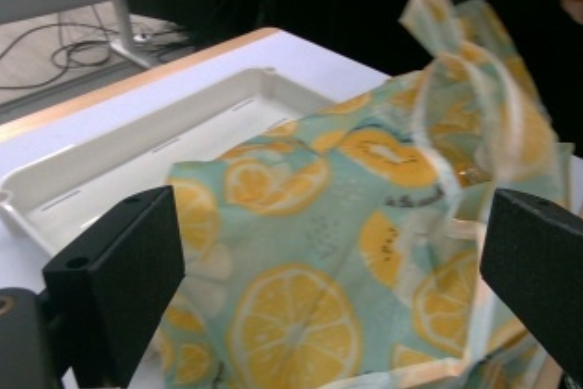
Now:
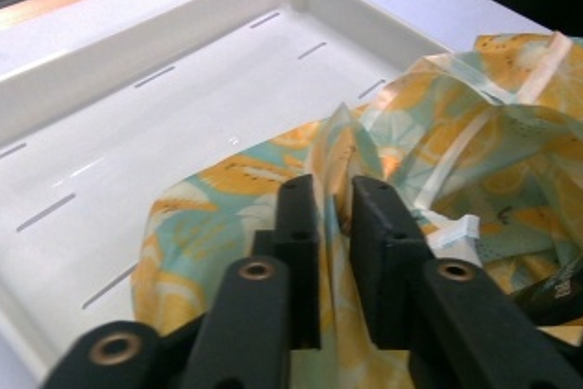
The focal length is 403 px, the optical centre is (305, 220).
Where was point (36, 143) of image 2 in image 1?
[86, 190]
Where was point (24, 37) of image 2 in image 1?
[73, 124]
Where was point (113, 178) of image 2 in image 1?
hidden
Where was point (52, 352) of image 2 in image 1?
hidden
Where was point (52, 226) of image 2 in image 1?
hidden
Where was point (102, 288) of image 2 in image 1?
hidden
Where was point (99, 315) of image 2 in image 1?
hidden
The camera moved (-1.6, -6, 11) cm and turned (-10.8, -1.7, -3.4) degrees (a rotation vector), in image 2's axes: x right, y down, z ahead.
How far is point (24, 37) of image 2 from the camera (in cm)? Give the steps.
Match in image 1: (73, 124)
Lens distortion: small
With the camera's turn undone = (73, 124) rotated by (10.8, 1.7, 3.4) degrees = (82, 27)
Shift in x = 82 - 24 = 58 px
Pixels from centre = 82 - 305 = -223 px
Depth = (focal length * move right - pixels from centre * move ahead) / shift = (403 * (-1.6) - (-223) * 11) / 58 = (-644.8 - (-2453)) / 58 = 1808.2 / 58 = 31.2 cm
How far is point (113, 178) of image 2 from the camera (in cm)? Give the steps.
Match in image 1: hidden, so can't triangulate
Estimated depth: about 24.6 cm
